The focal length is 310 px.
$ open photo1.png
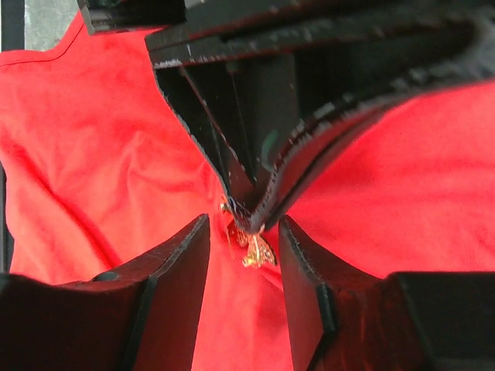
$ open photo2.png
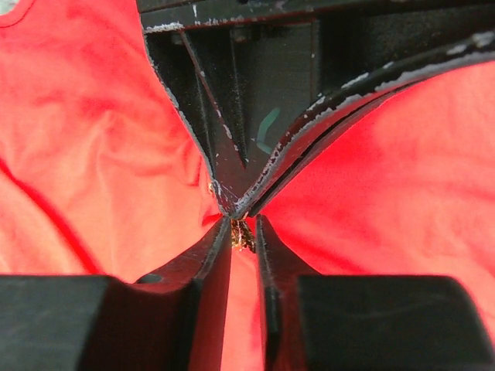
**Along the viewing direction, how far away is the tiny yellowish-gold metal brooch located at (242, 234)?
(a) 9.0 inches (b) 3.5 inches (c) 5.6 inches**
(c) 5.6 inches

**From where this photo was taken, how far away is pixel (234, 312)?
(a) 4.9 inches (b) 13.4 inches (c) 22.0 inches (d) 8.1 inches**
(d) 8.1 inches

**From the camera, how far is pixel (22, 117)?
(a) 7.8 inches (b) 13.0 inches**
(a) 7.8 inches

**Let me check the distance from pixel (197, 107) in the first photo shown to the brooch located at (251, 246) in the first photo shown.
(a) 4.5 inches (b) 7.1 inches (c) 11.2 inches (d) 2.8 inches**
(d) 2.8 inches

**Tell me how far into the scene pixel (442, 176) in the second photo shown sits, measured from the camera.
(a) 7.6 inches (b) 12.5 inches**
(a) 7.6 inches

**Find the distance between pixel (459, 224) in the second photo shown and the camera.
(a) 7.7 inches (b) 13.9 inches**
(a) 7.7 inches

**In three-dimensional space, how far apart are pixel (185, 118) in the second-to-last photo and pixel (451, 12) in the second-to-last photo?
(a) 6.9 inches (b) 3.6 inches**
(b) 3.6 inches

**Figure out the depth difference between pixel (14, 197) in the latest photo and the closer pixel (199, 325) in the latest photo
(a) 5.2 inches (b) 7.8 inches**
(a) 5.2 inches

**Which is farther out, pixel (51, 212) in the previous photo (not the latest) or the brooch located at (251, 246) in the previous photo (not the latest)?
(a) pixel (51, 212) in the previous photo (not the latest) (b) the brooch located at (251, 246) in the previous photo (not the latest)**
(a) pixel (51, 212) in the previous photo (not the latest)

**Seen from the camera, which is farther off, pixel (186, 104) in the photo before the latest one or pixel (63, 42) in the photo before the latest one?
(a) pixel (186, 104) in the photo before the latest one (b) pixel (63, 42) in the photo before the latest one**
(b) pixel (63, 42) in the photo before the latest one

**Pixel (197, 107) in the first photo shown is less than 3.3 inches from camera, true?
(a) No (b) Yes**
(a) No

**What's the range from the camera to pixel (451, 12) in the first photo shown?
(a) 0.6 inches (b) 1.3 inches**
(b) 1.3 inches

